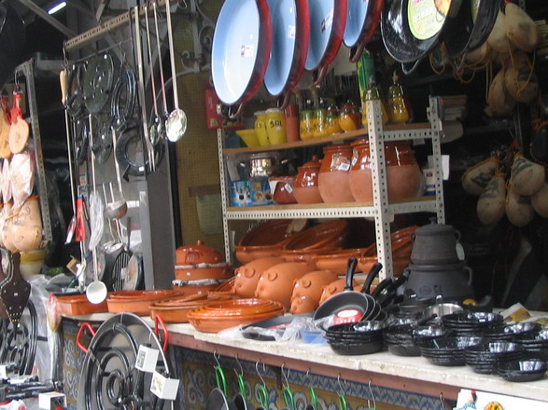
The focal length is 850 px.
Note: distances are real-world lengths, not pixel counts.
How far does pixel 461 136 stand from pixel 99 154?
81.5 inches

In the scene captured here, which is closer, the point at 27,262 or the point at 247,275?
the point at 247,275

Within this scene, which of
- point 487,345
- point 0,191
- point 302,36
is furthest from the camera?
point 0,191

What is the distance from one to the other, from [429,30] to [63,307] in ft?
8.11

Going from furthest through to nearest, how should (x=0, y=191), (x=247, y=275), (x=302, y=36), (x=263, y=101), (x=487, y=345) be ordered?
(x=0, y=191) > (x=263, y=101) > (x=247, y=275) > (x=302, y=36) > (x=487, y=345)

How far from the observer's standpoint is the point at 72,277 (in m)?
5.04

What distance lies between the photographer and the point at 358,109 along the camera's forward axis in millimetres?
3390

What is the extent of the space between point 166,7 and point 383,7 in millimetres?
1256

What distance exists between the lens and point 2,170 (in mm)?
5374

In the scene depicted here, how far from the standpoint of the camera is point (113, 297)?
3.90m

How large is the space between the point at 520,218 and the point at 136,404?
7.83ft

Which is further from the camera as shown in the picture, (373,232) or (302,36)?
(373,232)

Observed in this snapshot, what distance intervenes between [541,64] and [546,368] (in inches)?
122

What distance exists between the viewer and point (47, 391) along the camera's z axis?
364cm

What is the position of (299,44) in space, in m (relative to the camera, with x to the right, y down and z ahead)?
(0.08, -0.53, 2.82)

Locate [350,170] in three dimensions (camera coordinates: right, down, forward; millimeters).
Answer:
(295, -130, 3305)

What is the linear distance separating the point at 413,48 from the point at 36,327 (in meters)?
3.26

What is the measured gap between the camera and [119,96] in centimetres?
415

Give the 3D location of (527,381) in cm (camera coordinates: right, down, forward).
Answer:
(61, 43, 203)

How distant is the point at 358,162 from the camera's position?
328cm

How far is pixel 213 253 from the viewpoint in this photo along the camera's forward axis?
404 centimetres

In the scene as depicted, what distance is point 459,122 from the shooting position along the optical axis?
461 centimetres
